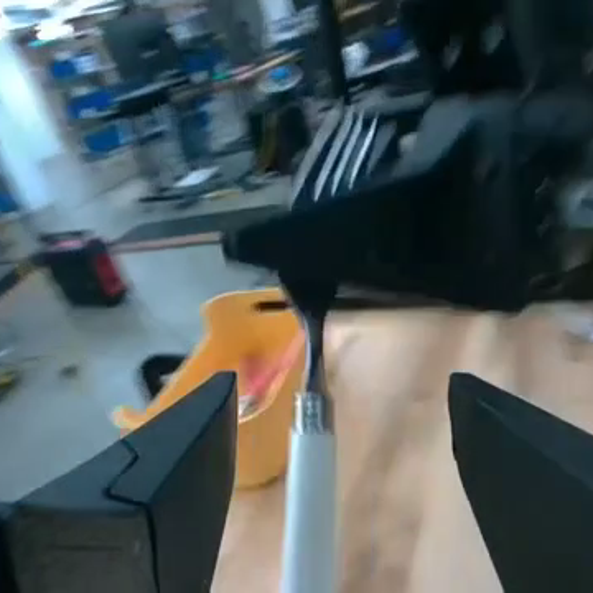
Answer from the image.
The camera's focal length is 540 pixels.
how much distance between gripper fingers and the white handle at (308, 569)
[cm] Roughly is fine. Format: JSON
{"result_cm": 5}
